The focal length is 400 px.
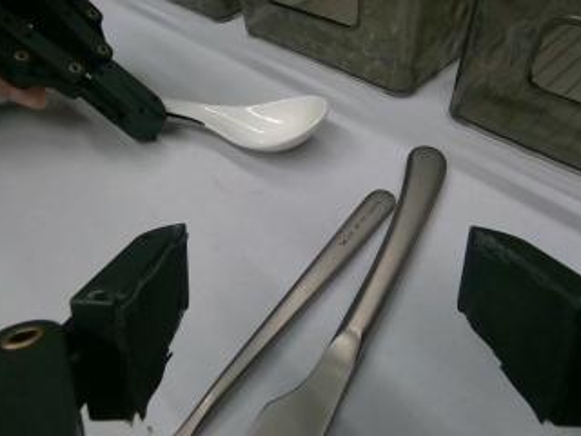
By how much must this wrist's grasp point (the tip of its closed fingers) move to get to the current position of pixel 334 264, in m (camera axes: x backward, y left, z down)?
(-0.048, -0.011, 0.012)

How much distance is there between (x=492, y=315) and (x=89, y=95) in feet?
0.69

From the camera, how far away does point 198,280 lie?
0.17m

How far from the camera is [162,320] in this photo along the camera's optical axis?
0.255 ft

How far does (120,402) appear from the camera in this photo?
0.216 ft

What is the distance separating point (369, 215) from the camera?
17.3cm

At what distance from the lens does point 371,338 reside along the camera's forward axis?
0.460ft

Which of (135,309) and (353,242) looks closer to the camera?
(135,309)

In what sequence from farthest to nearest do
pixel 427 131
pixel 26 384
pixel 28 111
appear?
pixel 28 111, pixel 427 131, pixel 26 384

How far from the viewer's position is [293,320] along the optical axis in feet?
0.49

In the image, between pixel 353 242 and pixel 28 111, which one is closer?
pixel 353 242

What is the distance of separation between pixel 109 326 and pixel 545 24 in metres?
0.18

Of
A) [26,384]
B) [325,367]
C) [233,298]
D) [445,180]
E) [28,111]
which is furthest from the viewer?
[28,111]

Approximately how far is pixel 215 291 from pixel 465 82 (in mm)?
155

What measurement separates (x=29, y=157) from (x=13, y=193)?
3.2 centimetres

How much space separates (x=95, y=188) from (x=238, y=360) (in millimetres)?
132

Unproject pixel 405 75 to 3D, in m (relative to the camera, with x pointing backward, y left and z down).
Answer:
(-0.219, -0.064, -0.079)

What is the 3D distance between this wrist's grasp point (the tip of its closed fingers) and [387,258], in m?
0.06

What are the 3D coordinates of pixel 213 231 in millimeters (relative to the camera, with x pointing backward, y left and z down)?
(-181, 36, 6)

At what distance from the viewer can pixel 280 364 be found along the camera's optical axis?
139 millimetres

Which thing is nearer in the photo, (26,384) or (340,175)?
(26,384)

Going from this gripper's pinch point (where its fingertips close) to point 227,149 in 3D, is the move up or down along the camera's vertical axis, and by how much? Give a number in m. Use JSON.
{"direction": "up", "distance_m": 0.044}

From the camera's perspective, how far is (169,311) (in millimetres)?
81

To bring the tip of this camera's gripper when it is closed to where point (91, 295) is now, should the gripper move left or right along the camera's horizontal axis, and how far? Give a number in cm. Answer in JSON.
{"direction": "left", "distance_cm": 3.9}

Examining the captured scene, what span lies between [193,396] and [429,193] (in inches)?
4.90

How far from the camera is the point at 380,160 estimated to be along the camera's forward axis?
197mm

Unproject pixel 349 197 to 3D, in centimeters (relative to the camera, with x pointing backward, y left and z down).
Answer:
(-18.4, -2.7, -1.0)
